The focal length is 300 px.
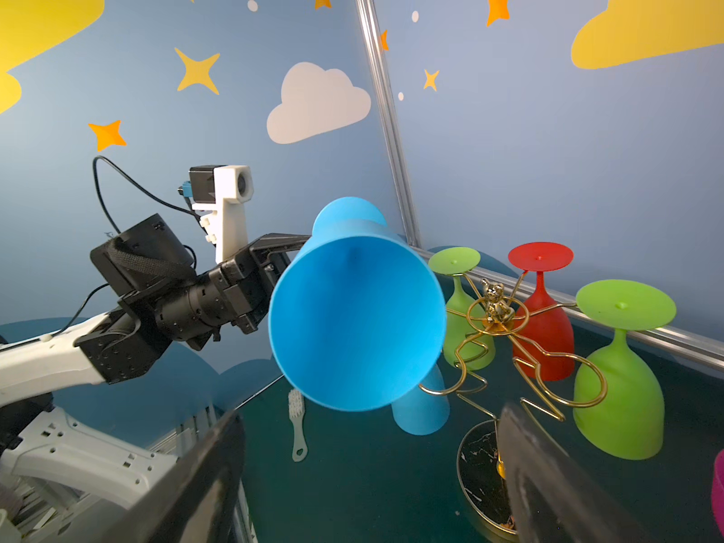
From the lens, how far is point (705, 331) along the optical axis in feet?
1.661

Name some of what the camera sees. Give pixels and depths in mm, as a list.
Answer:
- white brush (297, 424): 682 mm

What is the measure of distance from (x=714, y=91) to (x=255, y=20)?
0.803m

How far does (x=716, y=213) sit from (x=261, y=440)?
871 mm

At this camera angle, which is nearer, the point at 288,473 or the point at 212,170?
the point at 212,170

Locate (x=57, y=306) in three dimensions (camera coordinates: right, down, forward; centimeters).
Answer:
(-58.7, 6.2, 60.3)

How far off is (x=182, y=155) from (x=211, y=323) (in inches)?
19.50

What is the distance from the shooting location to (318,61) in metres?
0.737

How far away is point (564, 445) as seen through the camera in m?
0.504

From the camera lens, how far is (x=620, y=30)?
1.355 ft

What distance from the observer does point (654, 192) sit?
0.472 metres

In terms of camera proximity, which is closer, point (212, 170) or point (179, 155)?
point (212, 170)

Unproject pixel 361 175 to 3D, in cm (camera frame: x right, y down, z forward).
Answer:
(-0.1, -26.6, 88.1)

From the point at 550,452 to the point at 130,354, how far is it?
37.8 centimetres

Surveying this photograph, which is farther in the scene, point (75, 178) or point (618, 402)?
point (75, 178)

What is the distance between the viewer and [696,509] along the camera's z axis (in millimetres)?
404

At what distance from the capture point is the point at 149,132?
0.603 metres

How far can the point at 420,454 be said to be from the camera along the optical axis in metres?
0.559
